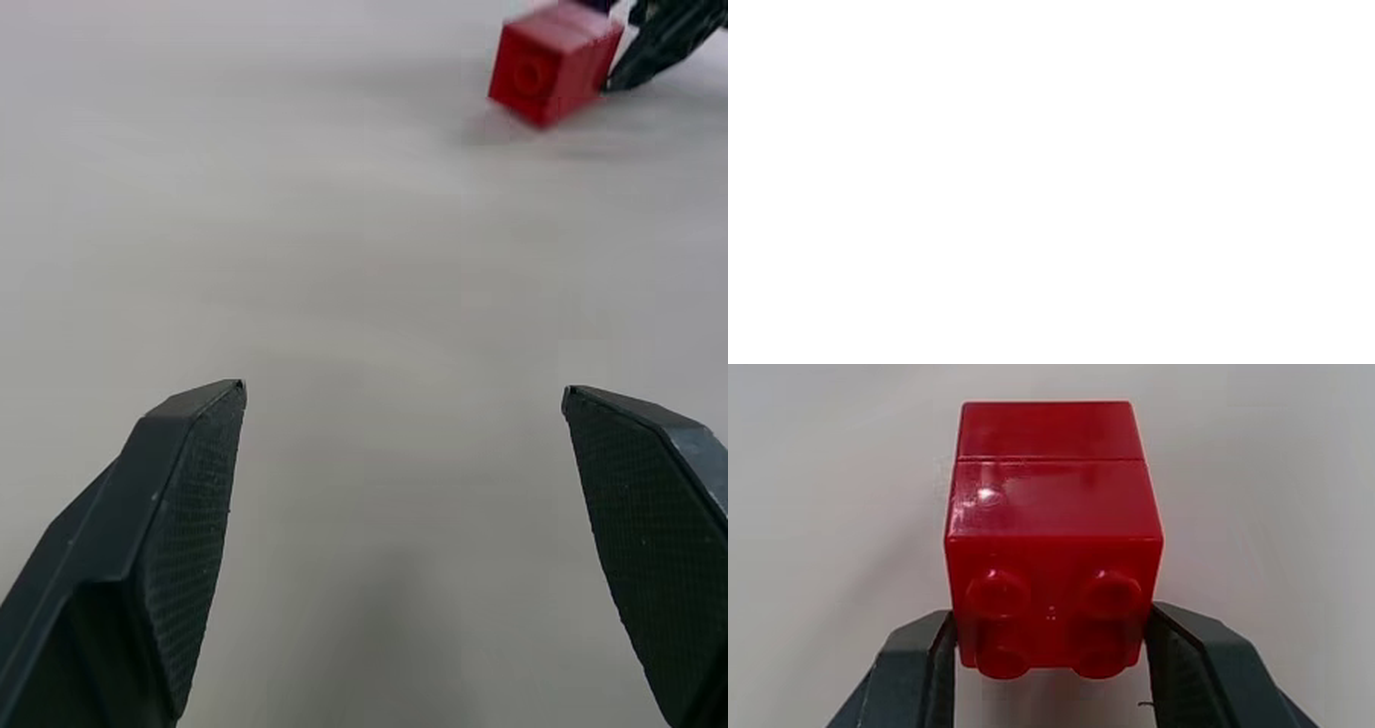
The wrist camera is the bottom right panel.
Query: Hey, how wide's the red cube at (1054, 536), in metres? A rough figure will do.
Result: It's about 0.03 metres across.
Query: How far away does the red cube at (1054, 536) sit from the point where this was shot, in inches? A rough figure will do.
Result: About 3 inches from the camera.
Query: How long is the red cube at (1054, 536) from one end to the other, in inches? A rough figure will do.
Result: Probably 2 inches.
